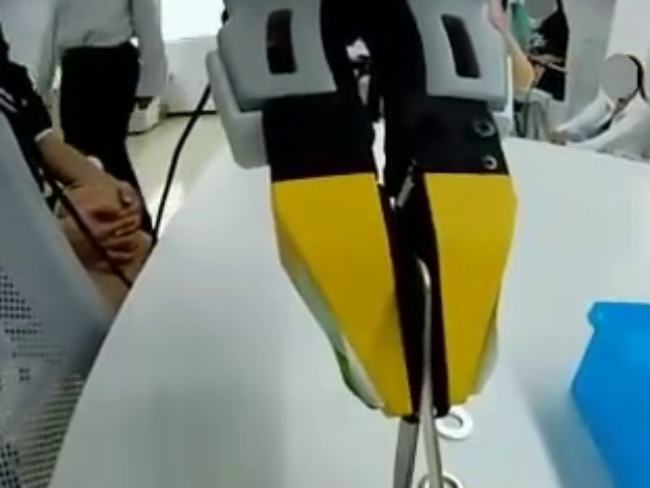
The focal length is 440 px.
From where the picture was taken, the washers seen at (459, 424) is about 184 mm away.
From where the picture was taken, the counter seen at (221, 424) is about 185 mm away.
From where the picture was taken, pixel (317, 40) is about 100 mm away.
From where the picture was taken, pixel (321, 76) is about 95 mm away.
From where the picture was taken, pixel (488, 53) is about 104 mm away.
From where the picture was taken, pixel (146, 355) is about 225 mm away.
